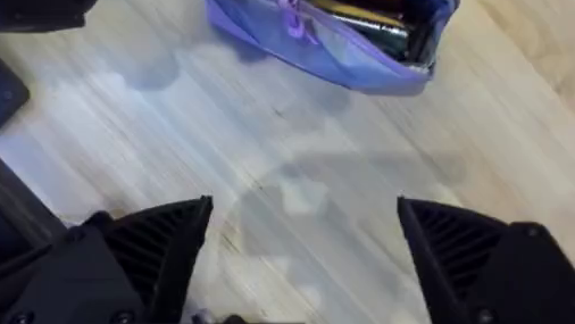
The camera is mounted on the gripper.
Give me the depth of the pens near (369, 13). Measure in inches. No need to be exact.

14

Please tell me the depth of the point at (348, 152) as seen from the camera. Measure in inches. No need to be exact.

16

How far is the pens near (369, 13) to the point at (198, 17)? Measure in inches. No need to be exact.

7

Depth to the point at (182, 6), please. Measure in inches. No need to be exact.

16

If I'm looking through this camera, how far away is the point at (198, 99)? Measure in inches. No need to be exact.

16

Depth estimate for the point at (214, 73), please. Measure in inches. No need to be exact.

16

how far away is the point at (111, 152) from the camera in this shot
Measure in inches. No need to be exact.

17

